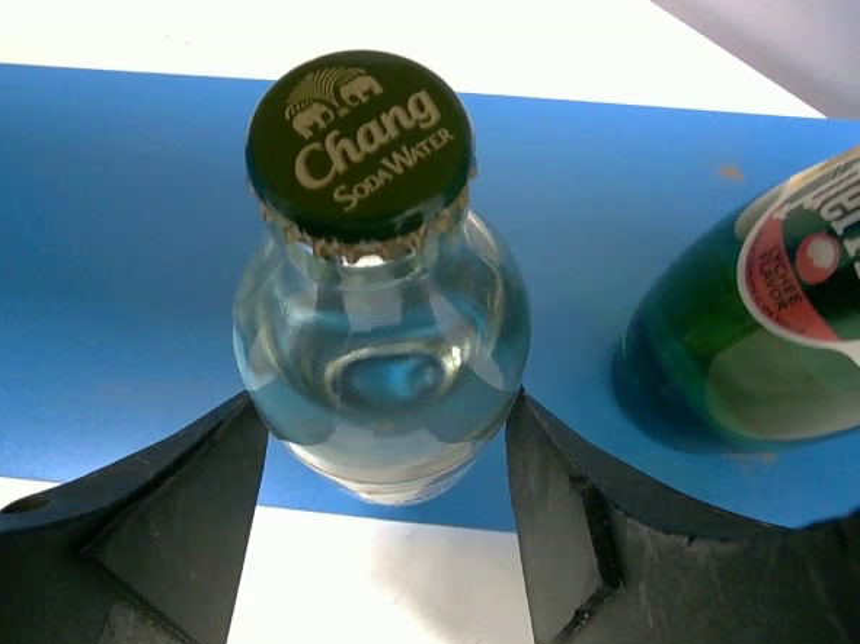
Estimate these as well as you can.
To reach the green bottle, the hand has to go right.
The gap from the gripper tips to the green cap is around 94 mm.
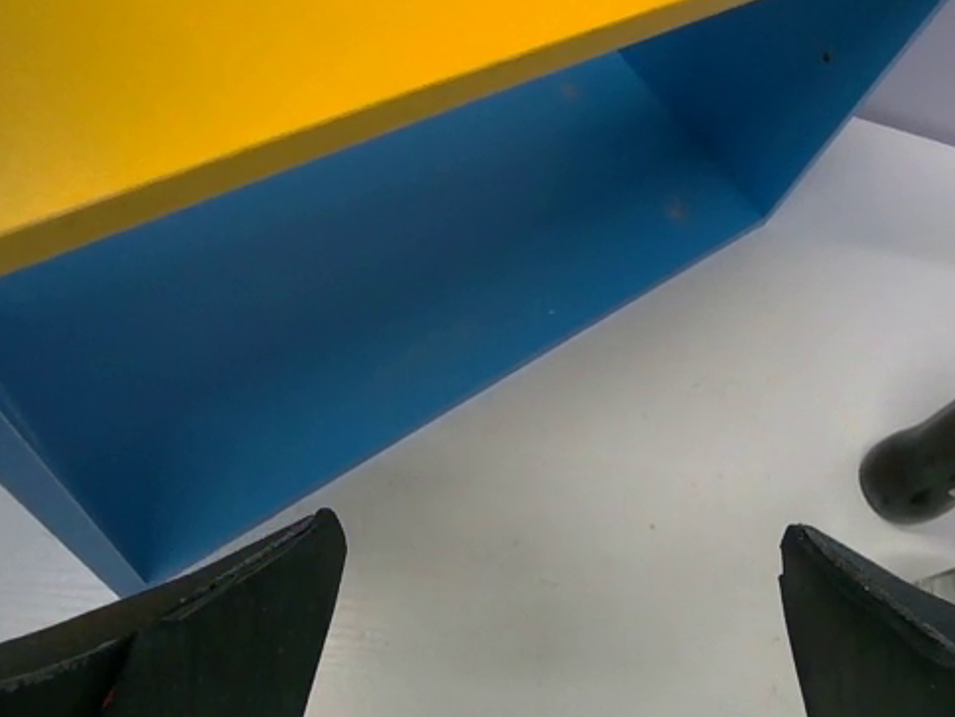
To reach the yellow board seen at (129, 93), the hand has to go left.
